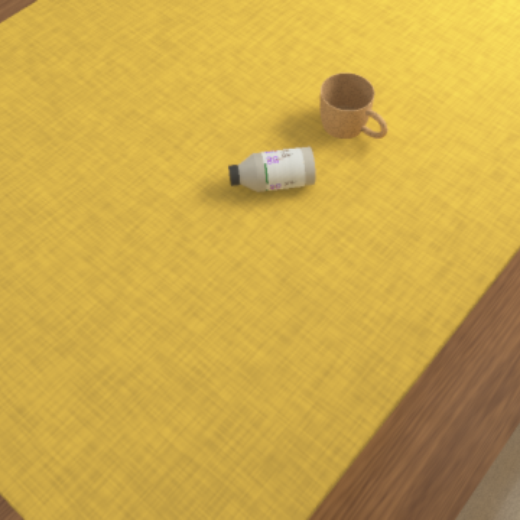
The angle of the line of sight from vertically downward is 33 deg.
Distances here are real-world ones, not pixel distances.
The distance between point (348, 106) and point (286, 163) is 20 centimetres.
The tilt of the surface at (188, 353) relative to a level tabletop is 0 deg.
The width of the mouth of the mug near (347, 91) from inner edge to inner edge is 8 centimetres.
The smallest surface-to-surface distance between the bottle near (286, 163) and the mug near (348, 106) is 6 centimetres.
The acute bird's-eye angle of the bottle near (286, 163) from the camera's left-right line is 9 deg.
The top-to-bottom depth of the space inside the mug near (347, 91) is 6 centimetres.
